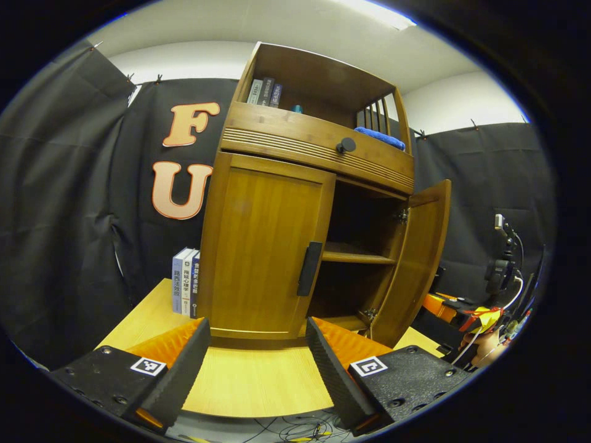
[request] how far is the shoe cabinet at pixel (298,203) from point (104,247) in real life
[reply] 38.0 inches
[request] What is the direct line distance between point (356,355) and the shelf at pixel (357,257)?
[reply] 18.6 inches
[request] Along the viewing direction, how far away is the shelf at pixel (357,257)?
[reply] 21.1 inches
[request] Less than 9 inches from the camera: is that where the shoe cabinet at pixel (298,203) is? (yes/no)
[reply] no
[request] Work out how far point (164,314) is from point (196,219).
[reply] 20.8 inches
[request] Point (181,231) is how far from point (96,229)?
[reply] 18.4 inches
